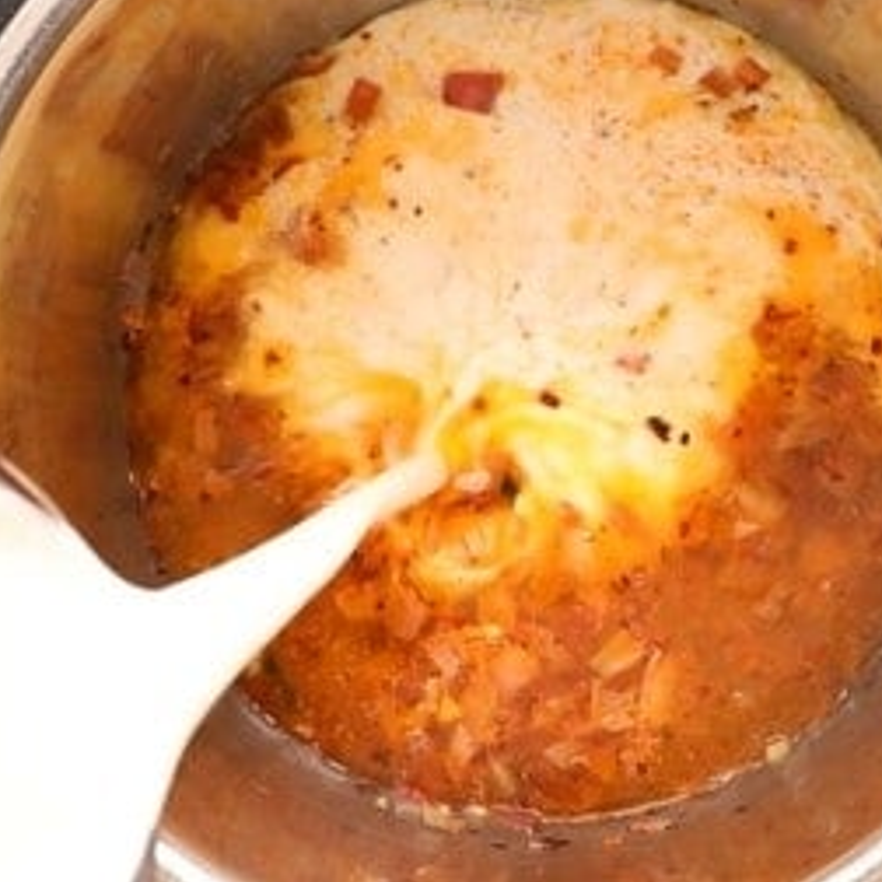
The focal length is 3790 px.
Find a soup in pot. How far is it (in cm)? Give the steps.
Position in the image: (561, 390)
Edge pixels: (344, 40), (764, 754)
Apparent size = sqrt((764 - 344)^2 + (754 - 40)^2) = 828 px
True size: about 21.3 cm
Distance = focal length * true size / apparent size = 3790 * 21.3 / 828 = 97.5 cm
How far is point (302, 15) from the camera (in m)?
0.972
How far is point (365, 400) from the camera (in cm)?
96.8
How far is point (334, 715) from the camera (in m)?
0.982
